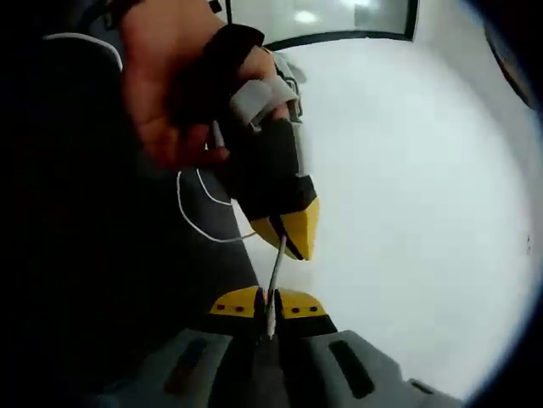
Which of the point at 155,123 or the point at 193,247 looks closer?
the point at 155,123

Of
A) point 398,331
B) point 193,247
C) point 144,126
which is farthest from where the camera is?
point 398,331

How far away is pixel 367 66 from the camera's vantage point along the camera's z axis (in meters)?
0.556

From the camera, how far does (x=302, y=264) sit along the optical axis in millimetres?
443

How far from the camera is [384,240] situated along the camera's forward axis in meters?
0.404

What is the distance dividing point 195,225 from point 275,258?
24.9 centimetres

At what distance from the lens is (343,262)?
419mm

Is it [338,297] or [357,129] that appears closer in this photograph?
[338,297]

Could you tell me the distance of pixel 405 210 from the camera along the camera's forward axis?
40.5 centimetres

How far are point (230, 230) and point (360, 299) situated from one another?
1.277 ft

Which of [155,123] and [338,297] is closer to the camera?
[155,123]

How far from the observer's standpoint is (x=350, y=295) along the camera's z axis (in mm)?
392

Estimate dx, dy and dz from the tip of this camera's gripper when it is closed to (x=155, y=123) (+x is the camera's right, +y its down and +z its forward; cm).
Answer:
(-8.5, -10.6, -4.0)

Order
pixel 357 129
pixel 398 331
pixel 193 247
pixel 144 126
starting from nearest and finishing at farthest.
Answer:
1. pixel 144 126
2. pixel 193 247
3. pixel 398 331
4. pixel 357 129

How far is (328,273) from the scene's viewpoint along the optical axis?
42.2 cm

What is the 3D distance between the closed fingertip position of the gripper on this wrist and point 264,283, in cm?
36.4

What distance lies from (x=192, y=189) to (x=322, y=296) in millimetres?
403

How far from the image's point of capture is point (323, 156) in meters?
0.500

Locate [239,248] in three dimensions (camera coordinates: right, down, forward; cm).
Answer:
(-8.1, 11.5, 44.5)

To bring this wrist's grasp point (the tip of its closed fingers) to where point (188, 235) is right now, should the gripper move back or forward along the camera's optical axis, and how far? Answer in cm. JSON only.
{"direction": "forward", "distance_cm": 13.1}

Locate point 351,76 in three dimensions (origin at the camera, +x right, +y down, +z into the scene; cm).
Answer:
(33.7, -53.1, 55.6)

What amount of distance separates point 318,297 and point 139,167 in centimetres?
47.6

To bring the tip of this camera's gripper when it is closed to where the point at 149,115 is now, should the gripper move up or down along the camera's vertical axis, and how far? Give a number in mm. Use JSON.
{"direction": "up", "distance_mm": 111}

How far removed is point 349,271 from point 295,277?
14.2 centimetres

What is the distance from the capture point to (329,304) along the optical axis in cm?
39.9

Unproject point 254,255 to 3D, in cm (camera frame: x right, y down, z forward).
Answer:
(-4.7, 14.2, 47.8)

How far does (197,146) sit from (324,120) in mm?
537
